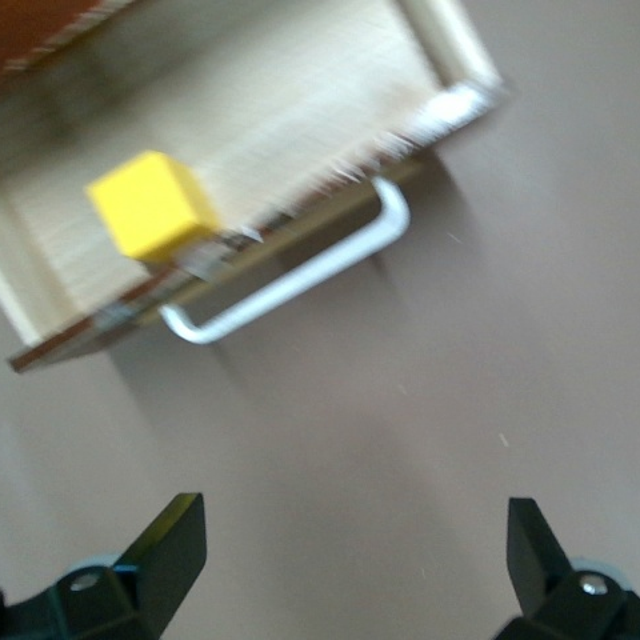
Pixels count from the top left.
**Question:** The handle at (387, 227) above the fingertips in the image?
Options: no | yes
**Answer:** yes

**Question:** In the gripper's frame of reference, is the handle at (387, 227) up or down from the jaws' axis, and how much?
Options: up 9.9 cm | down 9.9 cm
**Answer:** up 9.9 cm

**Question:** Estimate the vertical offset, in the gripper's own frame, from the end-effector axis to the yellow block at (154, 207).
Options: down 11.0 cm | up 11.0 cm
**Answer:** up 11.0 cm

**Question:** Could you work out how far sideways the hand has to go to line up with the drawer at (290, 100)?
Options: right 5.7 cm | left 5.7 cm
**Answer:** left 5.7 cm

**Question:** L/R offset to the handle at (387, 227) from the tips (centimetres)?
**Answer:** Right 0.7 cm.

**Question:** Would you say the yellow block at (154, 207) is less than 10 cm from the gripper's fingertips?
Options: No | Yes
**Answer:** No

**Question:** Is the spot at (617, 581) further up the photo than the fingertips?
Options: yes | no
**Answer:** no

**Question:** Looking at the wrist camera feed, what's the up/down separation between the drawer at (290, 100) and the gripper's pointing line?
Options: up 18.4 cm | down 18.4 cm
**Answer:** up 18.4 cm

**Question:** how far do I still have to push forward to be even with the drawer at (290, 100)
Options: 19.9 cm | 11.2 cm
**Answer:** 19.9 cm

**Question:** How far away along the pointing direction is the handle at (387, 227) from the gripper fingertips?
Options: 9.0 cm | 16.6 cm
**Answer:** 16.6 cm

